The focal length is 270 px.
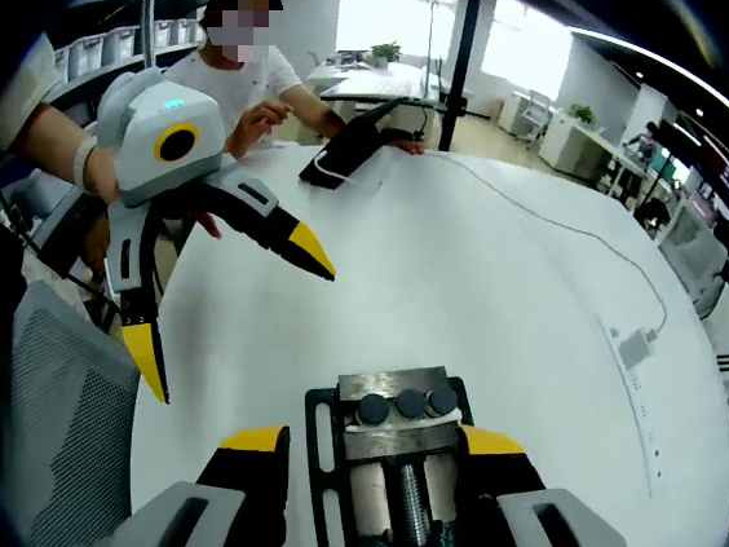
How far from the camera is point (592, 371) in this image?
0.738 feet

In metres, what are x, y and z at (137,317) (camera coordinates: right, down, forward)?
(-0.134, 0.022, 0.119)

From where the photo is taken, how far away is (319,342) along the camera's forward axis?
243 mm

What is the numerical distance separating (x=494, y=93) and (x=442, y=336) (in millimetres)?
4822

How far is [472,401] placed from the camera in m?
0.209

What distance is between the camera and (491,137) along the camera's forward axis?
317.0 cm

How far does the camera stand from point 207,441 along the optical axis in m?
0.168

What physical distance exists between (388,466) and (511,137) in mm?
4573

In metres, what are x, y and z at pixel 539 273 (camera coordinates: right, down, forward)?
(0.244, -0.005, 0.327)

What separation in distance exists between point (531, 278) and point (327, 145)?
13.32 inches

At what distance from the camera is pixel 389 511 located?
0.430ft

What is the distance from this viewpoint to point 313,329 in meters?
0.252

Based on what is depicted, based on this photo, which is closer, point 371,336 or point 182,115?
point 182,115

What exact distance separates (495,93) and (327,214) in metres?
4.722

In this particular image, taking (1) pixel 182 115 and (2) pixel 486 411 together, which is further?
(2) pixel 486 411

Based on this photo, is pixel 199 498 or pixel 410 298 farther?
pixel 410 298

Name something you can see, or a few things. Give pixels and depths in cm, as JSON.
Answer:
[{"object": "vials", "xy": [400, 407], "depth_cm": 14.9}, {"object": "vise", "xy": [323, 490], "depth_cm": 15.3}]

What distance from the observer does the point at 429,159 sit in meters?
0.537
